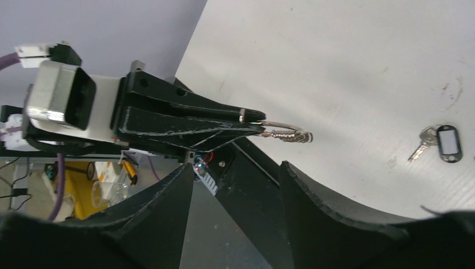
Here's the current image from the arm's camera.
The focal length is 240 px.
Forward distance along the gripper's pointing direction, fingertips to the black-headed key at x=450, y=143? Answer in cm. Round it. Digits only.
11
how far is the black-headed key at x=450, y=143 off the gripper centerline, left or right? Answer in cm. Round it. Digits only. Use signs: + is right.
+27
